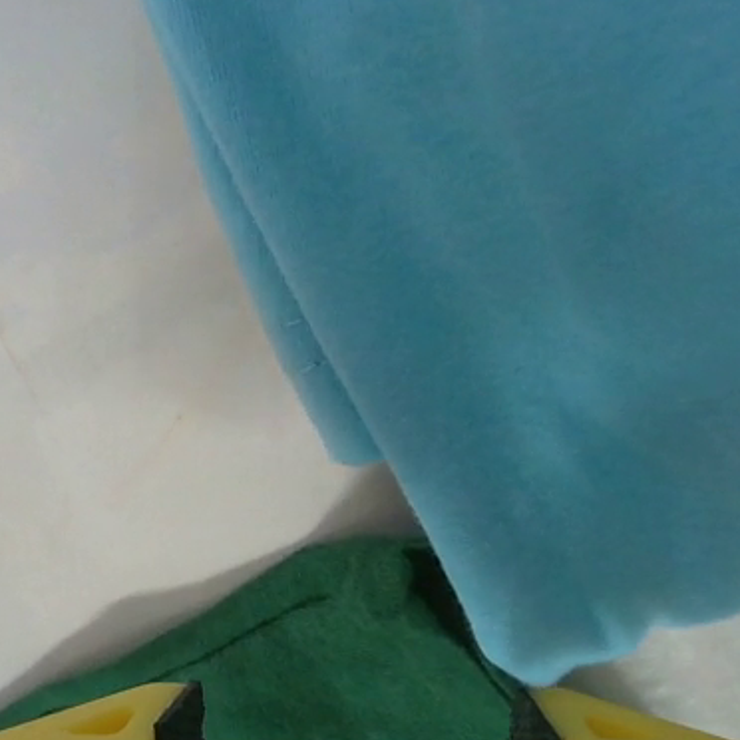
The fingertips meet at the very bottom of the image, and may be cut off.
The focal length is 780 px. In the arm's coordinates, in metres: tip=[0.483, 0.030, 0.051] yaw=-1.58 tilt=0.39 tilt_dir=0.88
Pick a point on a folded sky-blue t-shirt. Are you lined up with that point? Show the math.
Folded sky-blue t-shirt: at (609, 265)
Going straight down, the gripper lands at: (415, 620)
Offset right in the image ≈ 0.025 m
Offset up in the image ≈ 0.054 m
Image right, in the arm's axes = (cos(yaw), sin(yaw)) = (cos(-1.58), sin(-1.58)) = (-0.009, -1.000)
Image up, in the arm's axes = (-sin(yaw), cos(yaw)) = (1.000, -0.009)
Move = offset right × image right + offset up × image up = 0.025 × (-0.009, -1.000) + 0.054 × (1.000, -0.009) = (0.054, -0.025) m
Target = tip + move = (0.483, 0.030) + (0.054, -0.025) = (0.537, 0.005) m
Length of the move = √(0.054² + (-0.025)²) = 0.060 m
Lined up (within 0.02 m)? 0.060 ≥ 0.02, so no
